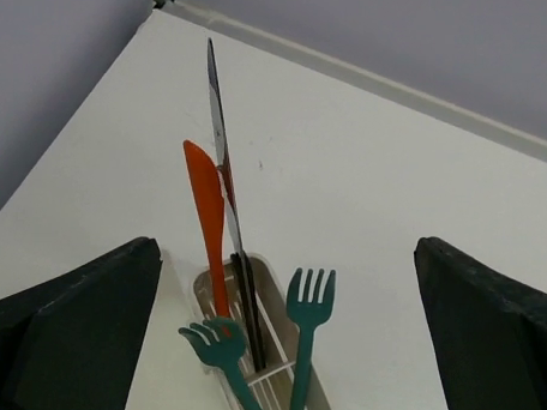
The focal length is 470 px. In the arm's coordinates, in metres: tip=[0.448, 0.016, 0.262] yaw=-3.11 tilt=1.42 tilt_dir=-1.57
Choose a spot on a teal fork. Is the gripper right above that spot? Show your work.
Teal fork: at (310, 308)
Where the gripper would land: (257, 333)
Error right in the picture ≈ 0.022 m
Error up in the picture ≈ 0.005 m
Picture right, in the arm's axes = (cos(yaw), sin(yaw)) = (cos(-3.11), sin(-3.11)) = (-1.000, -0.032)
Picture up, in the arm's axes = (-sin(yaw), cos(yaw)) = (0.032, -1.000)
Move = error right · picture right + error up · picture up = 0.022 · (-1.000, -0.032) + 0.005 · (0.032, -1.000) = (-0.022, -0.006) m
Target = tip + move = (0.448, 0.016) + (-0.022, -0.006) = (0.426, 0.010) m
Distance to move = √((-0.022)² + (-0.006)²) = 0.023 m
Lined up (within 0.02 m)? 0.023 ≥ 0.02, so no
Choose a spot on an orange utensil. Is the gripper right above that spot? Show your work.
Orange utensil: at (203, 175)
Where the gripper would land: (257, 333)
Error right in the picture ≈ -0.031 m
Error up in the picture ≈ 0.050 m
Picture right, in the arm's axes = (cos(yaw), sin(yaw)) = (cos(-3.11), sin(-3.11)) = (-1.000, -0.032)
Picture up, in the arm's axes = (-sin(yaw), cos(yaw)) = (0.032, -1.000)
Move = error right · picture right + error up · picture up = -0.031 · (-1.000, -0.032) + 0.050 · (0.032, -1.000) = (0.033, -0.049) m
Target = tip + move = (0.448, 0.016) + (0.033, -0.049) = (0.481, -0.033) m
Distance to move = √(0.033² + (-0.049)²) = 0.059 m
Lined up (within 0.02 m)? 0.059 ≥ 0.02, so no
